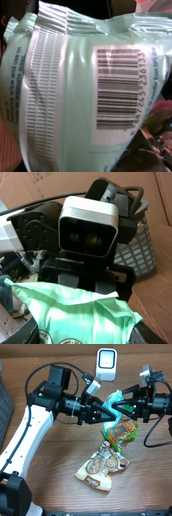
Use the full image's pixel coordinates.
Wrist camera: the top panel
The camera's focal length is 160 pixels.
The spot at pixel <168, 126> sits 140.1 centimetres from the camera.
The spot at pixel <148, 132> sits 150.9 centimetres from the camera.
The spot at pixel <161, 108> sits 149.5 centimetres from the camera.
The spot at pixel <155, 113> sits 153.6 centimetres from the camera.
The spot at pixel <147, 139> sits 136.5 centimetres from the camera.
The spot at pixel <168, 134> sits 159.0 centimetres from the camera.
